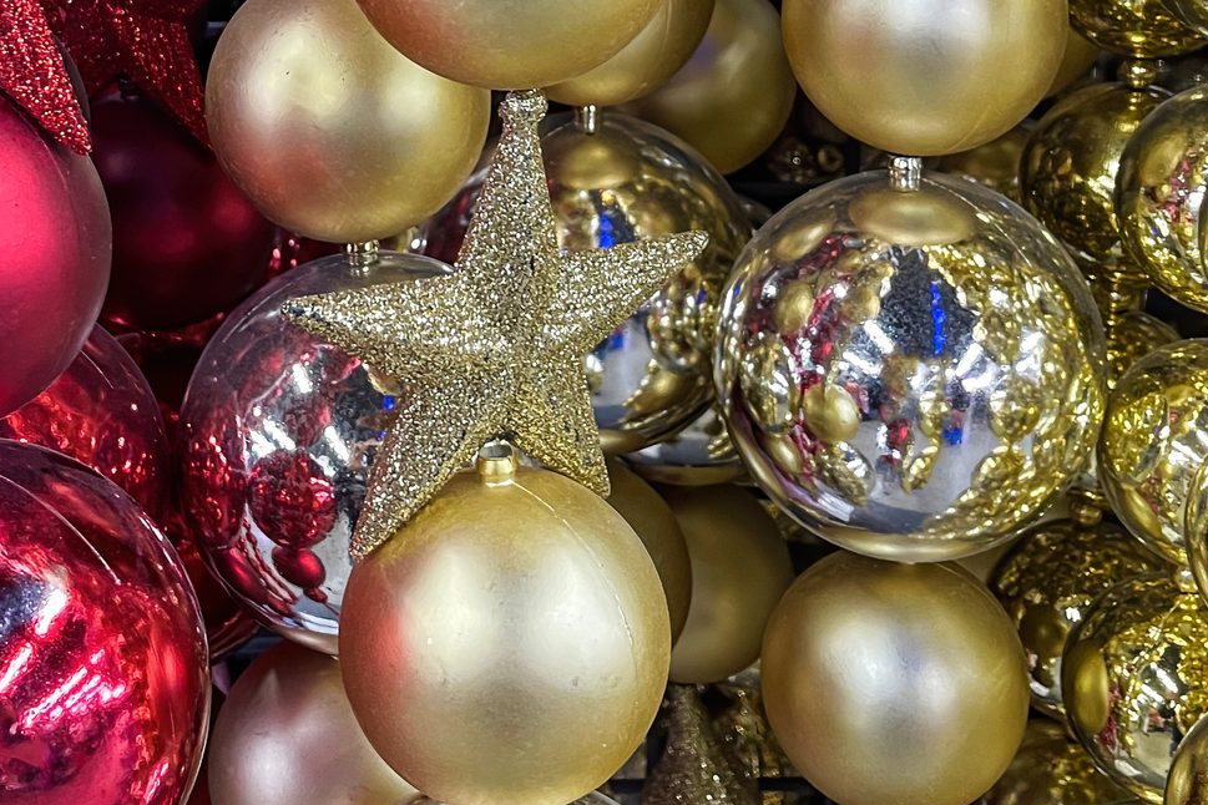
camera depth of the gold glitter star ornament at pixel (x=493, y=335):
68.3 cm
the spot at (x=1032, y=284) z distance from camera:
77.8 cm
the spot at (x=904, y=585) z-depth:
82.7 cm
depth reading for the gold ornament ball at pixel (x=904, y=364):
76.4 cm
depth of the spot at (x=981, y=648):
81.4 cm
depth of the spot at (x=385, y=209):
72.8 cm
